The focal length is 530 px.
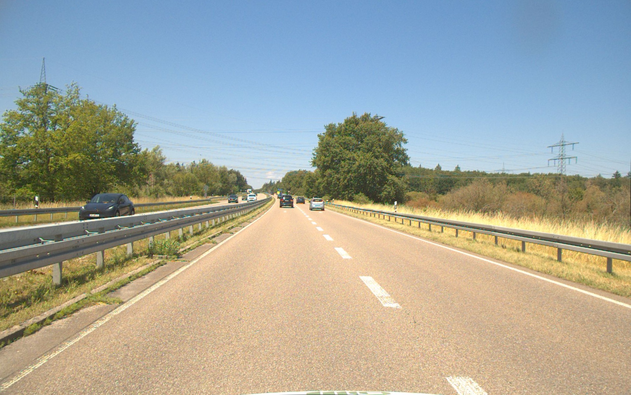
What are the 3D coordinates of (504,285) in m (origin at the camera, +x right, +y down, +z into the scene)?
(3.29, 1.56, 9.49)

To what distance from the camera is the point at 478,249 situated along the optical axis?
15.9 meters

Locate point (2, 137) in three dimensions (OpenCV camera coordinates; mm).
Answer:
(-30695, -5231, 51141)

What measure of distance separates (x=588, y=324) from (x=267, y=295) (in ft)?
14.7

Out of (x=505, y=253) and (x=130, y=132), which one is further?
(x=130, y=132)

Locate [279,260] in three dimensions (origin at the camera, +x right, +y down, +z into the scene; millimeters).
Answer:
(-1006, 1533, 13002)

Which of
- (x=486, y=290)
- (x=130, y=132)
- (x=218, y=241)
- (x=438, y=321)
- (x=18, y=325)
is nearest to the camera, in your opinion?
(x=18, y=325)

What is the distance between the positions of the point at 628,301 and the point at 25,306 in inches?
342

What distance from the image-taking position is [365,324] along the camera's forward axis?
642 centimetres

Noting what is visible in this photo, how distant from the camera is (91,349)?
5.33 meters

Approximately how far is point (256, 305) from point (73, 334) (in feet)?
7.94

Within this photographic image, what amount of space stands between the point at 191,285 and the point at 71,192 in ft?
191

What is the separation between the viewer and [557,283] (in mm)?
9867

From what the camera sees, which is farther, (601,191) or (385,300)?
(601,191)

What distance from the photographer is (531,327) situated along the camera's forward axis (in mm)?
6424

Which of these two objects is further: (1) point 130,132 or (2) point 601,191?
(1) point 130,132

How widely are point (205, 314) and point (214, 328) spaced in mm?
815

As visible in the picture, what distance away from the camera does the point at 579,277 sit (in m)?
10.4

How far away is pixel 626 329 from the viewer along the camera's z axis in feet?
21.1

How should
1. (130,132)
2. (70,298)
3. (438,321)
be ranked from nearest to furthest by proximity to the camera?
(438,321) < (70,298) < (130,132)

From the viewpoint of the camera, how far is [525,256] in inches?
527

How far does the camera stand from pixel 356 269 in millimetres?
11380

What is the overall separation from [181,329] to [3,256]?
2.37 meters
